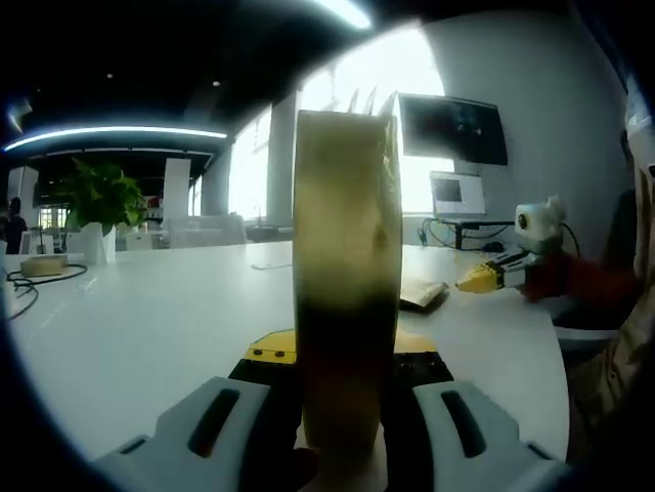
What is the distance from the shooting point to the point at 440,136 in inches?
42.86

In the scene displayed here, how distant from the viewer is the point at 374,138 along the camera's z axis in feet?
0.21

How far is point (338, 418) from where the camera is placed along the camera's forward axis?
6.6cm

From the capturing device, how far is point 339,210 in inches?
2.61

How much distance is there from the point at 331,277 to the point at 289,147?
303.0 cm

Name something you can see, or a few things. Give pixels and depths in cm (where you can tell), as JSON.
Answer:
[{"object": "cable", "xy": [31, 282]}, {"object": "packet", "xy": [422, 294]}, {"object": "potted plant", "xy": [97, 200]}, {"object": "white table", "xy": [154, 318]}, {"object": "monitor", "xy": [452, 128], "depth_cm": 105.5}, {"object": "mask box", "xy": [346, 267], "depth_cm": 6.7}]

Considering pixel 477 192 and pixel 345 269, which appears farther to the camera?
pixel 477 192

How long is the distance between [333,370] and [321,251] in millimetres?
42

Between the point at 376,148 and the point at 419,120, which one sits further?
the point at 419,120

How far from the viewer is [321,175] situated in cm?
6.6

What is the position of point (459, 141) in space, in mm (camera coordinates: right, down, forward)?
(780, -615, 1073)

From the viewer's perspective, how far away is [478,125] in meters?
1.01

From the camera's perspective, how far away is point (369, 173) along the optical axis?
2.59 inches

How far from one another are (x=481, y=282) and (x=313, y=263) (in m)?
0.27

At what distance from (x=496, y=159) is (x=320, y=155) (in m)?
1.55

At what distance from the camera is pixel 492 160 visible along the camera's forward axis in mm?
1058

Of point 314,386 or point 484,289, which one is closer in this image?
point 314,386

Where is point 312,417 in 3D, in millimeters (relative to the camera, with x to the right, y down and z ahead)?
(-8, 71, 66)
